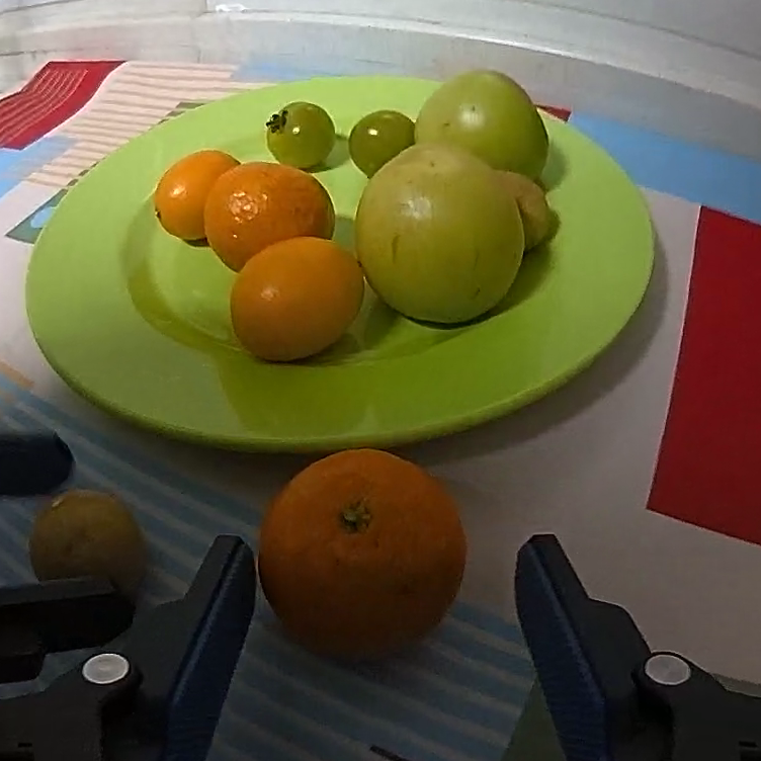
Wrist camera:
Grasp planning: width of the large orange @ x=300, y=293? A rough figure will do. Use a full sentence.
A grasp on the large orange @ x=300, y=293 requires a jaw opening of about 37 millimetres.

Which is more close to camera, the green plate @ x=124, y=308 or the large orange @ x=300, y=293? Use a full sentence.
In the comparison between the green plate @ x=124, y=308 and the large orange @ x=300, y=293, the closer to the camera is the large orange.

